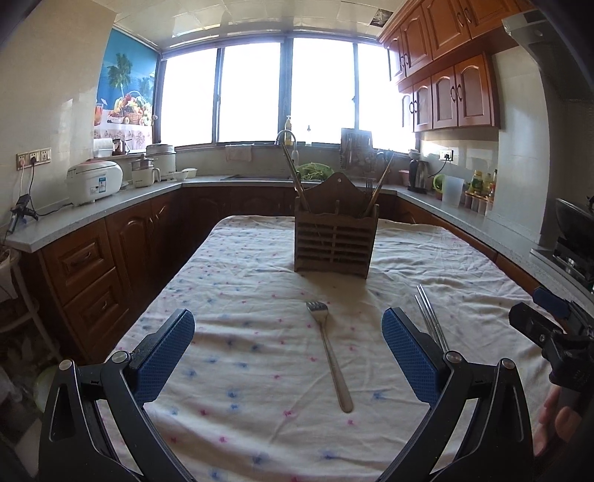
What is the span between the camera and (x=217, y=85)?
177.2cm

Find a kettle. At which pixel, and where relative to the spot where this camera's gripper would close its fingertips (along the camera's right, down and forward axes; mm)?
(420, 176), offset (919, -491, 1198)

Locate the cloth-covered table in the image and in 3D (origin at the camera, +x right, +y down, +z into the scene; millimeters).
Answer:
(260,260), at (-52, 35, 472)

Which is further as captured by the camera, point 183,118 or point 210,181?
point 183,118

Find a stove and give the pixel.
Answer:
(570,267)

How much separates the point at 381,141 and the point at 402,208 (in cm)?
100.5

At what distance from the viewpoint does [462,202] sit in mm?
1066

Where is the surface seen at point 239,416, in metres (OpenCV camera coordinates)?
(-0.042, 0.158, 0.161)

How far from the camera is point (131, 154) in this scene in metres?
1.407

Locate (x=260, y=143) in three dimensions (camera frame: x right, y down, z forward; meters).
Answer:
(-0.225, -0.903, 1.926)

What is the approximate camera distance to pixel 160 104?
71.20 inches

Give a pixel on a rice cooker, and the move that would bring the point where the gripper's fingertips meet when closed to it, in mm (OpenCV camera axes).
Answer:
[95,182], offset (-970, -346, 706)

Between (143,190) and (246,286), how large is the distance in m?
1.173

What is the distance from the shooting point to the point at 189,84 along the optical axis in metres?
1.766

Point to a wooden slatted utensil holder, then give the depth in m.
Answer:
(336, 237), 0.398 m

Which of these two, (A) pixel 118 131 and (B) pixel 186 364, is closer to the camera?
(B) pixel 186 364

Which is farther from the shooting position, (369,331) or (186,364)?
(369,331)

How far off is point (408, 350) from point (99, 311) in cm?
107.1

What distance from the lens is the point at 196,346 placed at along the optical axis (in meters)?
0.241

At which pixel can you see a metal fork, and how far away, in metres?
[329, 353], 0.243 metres

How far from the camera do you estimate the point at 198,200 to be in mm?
1437

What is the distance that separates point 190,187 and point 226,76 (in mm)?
1314

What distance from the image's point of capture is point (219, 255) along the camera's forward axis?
48.2 centimetres
